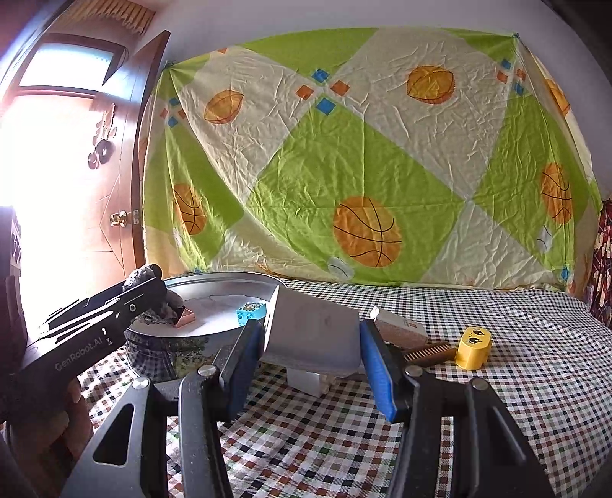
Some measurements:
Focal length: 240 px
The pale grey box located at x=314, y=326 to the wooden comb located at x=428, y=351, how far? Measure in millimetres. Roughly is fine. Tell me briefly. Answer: Looks like 209 millimeters.
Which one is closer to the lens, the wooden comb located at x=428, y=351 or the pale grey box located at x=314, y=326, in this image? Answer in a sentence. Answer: The pale grey box is nearer.
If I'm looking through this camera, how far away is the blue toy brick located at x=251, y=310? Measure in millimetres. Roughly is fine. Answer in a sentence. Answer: That's 319 millimeters.
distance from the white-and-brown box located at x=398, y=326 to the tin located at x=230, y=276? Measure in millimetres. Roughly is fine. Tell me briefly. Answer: Best guess: 315 millimeters.
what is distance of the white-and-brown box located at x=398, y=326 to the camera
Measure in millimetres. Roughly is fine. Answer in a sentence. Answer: The white-and-brown box located at x=398, y=326 sits about 261 millimeters away.
